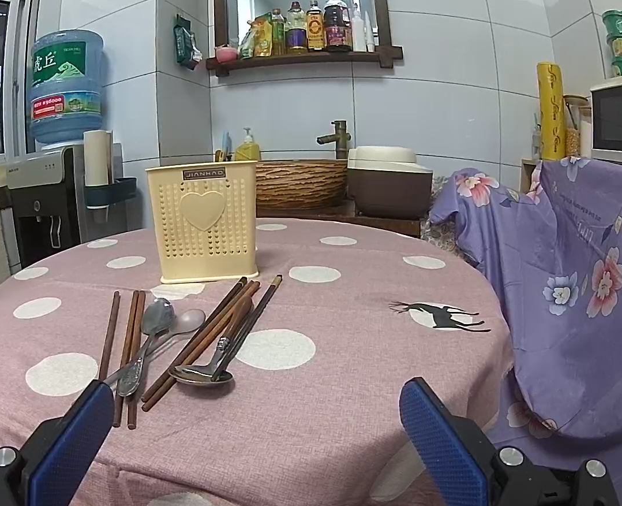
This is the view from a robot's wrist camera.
<question>I want to know how far the cream utensil holder at pixel (202, 222) is from the camera.
A: 238 mm
B: 433 mm
C: 790 mm
D: 1440 mm</question>
<answer>B</answer>
<question>How far is the round table at pixel (370, 427) from the ladle-type spoon at pixel (202, 375)?
A: 130 mm
B: 205 mm
C: 324 mm</question>
<answer>A</answer>
<question>What is the direct line distance between pixel (419, 54) and the cream utensil holder at pixel (202, 222)?
A: 310 mm
B: 608 mm
C: 158 mm
D: 1194 mm</question>
<answer>D</answer>
<question>Compute the depth of the ladle-type spoon at pixel (202, 375) in camera coordinates.
A: 162 mm
B: 246 mm</question>
<answer>B</answer>
<question>How far is the round table at pixel (370, 427) from where the picture was taken?
A: 81 mm
B: 129 mm
C: 204 mm</question>
<answer>C</answer>
<question>Depth reading at pixel (265, 333)?
A: 325 mm
B: 172 mm</question>
<answer>A</answer>
<question>Which of the two, pixel (419, 54) or pixel (546, 402), is further from the camera?
A: pixel (419, 54)
B: pixel (546, 402)</question>
<answer>A</answer>
